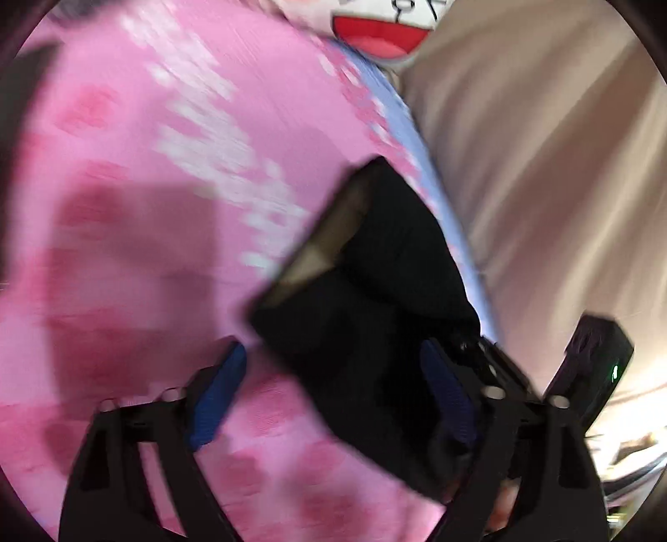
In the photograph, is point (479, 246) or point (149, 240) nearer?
point (149, 240)

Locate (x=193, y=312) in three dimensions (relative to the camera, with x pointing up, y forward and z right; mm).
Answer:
(-18, 103, -62)

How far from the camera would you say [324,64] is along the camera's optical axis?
9.82 inches

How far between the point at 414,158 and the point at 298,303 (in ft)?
1.174

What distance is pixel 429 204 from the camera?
38.4cm

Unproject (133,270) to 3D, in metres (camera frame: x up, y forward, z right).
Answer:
(0.000, 0.084, -0.084)

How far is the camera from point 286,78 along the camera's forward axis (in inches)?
7.40

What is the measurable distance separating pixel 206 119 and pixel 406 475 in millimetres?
314

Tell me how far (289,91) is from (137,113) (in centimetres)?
14.1

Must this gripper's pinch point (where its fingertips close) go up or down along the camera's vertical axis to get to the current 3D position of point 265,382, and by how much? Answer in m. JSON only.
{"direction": "down", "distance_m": 0.023}

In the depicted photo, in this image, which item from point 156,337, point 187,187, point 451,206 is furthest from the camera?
point 451,206

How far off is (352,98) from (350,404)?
33.8 centimetres

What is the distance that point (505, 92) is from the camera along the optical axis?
0.903 ft

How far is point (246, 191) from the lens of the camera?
0.452 ft

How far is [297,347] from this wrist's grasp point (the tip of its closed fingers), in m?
0.022

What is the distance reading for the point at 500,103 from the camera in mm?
293

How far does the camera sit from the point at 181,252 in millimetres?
103

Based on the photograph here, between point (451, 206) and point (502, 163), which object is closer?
point (502, 163)

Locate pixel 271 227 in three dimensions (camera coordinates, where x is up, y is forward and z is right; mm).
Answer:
(26, 147, -36)

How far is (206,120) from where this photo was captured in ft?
0.403

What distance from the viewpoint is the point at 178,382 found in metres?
0.089

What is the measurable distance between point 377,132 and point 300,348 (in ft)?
0.953

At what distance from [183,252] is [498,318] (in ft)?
2.178

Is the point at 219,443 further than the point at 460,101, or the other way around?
the point at 460,101

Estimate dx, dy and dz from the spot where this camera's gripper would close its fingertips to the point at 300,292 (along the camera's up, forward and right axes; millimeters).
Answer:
(22, 18, -18)

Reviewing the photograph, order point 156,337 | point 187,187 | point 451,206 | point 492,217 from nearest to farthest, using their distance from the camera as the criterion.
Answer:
point 156,337 < point 187,187 < point 492,217 < point 451,206

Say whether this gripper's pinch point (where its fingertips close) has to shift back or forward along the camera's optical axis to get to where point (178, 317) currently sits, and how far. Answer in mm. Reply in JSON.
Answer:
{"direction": "back", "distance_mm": 34}
